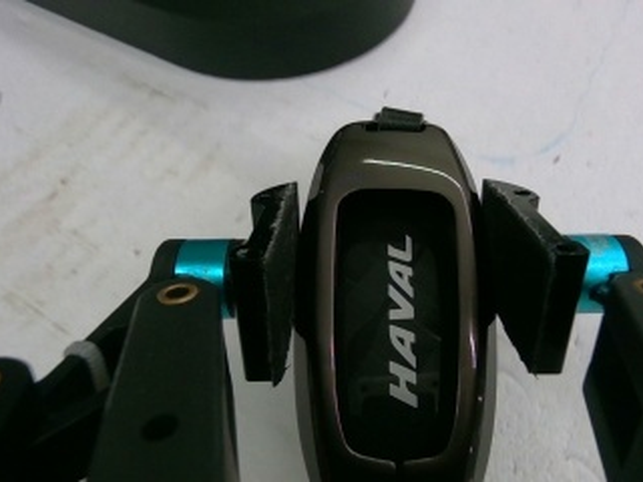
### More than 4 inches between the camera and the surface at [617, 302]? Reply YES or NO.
NO.

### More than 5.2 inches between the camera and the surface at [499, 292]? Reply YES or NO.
NO.

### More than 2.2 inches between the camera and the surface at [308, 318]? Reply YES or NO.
YES.

